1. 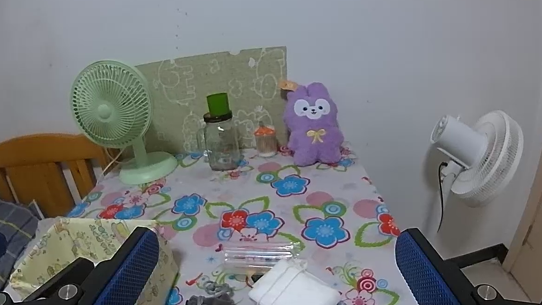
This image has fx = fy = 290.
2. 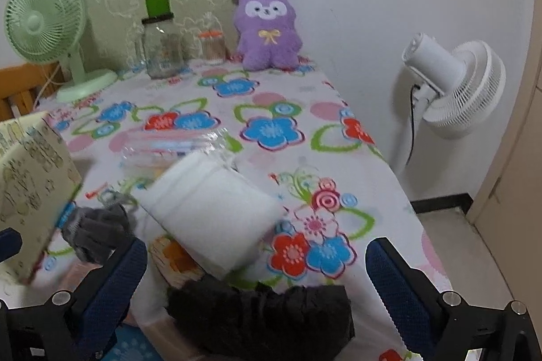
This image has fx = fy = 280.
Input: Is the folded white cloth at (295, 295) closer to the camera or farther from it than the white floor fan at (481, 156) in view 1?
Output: Closer
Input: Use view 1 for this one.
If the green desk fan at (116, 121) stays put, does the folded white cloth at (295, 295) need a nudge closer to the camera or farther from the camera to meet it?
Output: Farther
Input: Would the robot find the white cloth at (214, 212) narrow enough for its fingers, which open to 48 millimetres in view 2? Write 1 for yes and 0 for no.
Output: 0
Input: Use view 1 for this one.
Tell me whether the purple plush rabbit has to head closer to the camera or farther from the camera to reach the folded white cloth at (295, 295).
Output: Closer
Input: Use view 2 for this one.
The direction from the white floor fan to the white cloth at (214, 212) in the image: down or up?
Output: Down
